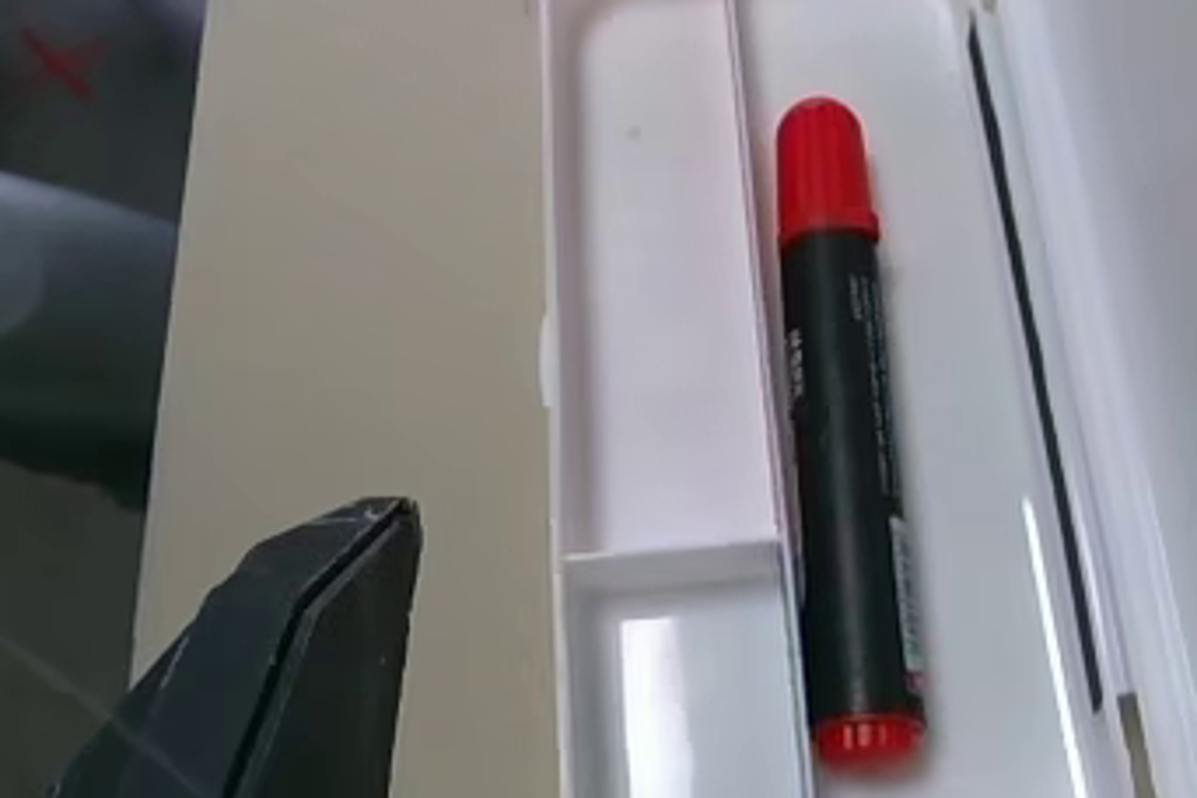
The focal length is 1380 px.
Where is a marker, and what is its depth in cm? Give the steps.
Location: (855, 582)
Edges: (795, 437), (889, 431)
Size in the image = √((889 - 795)² + (437 - 431)²) = 94 px
Actual size ≈ 1.6 cm
Distance = focal length · actual size / size in the image = 1380 · 1.6 / 94 = 23.5 cm
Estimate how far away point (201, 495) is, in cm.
25.3
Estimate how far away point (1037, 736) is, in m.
0.22
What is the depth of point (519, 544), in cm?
24.5
